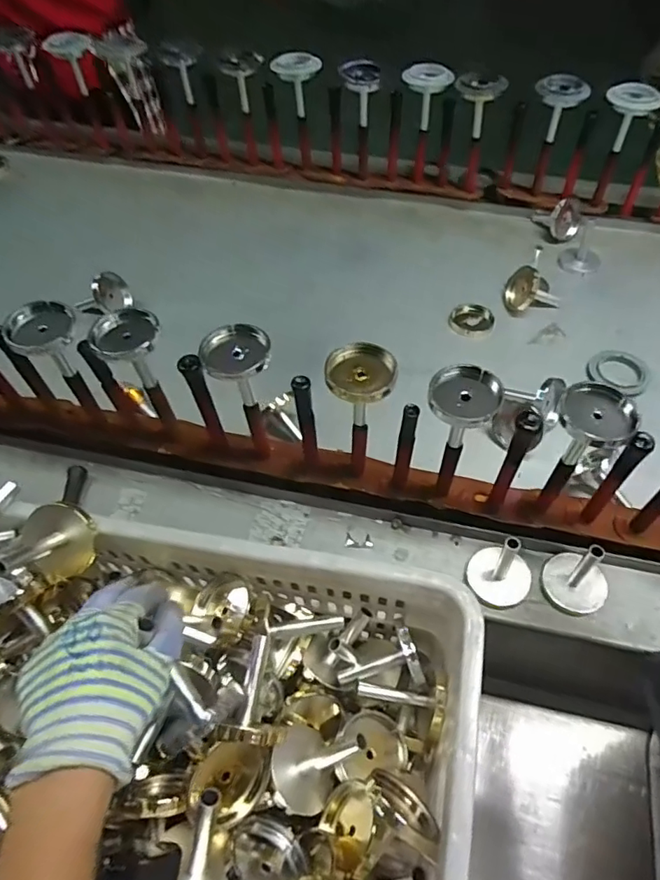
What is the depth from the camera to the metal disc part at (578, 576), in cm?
52.0
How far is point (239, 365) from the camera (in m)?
0.490
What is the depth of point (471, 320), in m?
0.784
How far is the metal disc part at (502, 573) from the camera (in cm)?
52.5
